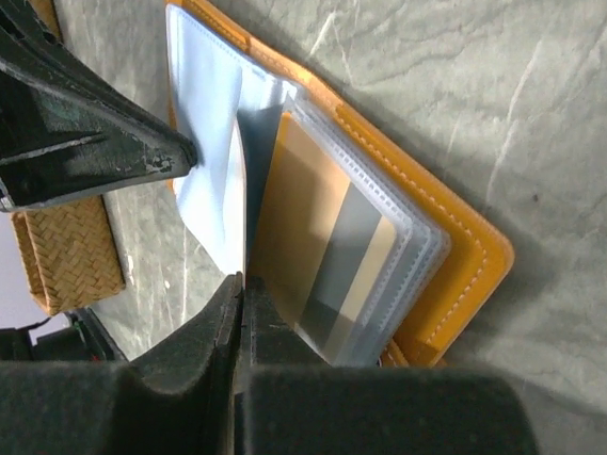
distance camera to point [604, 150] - 83 millimetres.
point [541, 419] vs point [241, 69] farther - Point [241, 69].
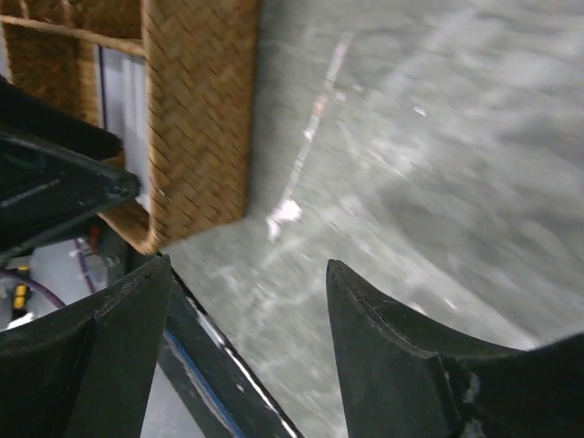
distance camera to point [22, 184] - 179 millimetres.
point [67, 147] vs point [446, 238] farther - Point [67, 147].
